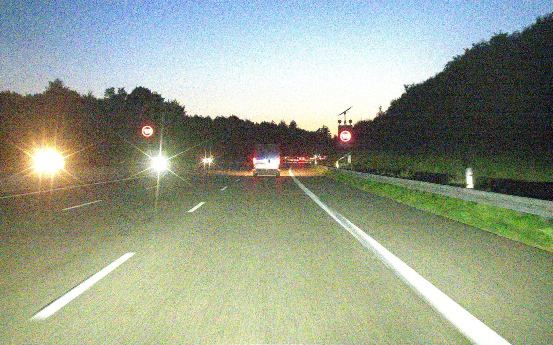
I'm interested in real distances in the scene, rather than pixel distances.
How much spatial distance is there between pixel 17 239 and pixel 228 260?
4.92 m

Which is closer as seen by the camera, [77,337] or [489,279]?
[77,337]

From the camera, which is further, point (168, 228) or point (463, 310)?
point (168, 228)

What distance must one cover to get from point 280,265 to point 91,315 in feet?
15.3

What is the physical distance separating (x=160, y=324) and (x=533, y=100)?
4741cm

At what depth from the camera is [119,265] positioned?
13.5 meters

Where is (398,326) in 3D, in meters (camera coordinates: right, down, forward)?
(1.12, 1.42, 8.94)

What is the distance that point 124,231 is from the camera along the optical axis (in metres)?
19.3

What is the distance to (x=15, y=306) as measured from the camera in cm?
976

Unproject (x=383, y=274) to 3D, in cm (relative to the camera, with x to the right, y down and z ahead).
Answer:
(142, 137, 1285)

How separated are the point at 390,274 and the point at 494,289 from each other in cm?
172

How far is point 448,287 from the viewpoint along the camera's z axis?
11.6m

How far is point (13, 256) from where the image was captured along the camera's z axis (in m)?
14.5

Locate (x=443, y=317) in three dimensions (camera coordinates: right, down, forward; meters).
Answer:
(1.61, 1.41, 9.41)

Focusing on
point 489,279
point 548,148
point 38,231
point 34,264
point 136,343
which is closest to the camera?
point 136,343

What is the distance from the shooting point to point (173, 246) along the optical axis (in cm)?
1632

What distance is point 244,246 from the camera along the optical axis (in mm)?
16593

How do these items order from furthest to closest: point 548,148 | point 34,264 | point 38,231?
1. point 548,148
2. point 38,231
3. point 34,264

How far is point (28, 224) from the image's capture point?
20876 mm

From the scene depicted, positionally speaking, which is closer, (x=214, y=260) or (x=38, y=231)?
(x=214, y=260)

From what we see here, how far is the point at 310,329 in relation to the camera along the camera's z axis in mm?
8684

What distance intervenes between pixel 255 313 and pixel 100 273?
366 centimetres

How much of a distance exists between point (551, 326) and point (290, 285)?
3.58m
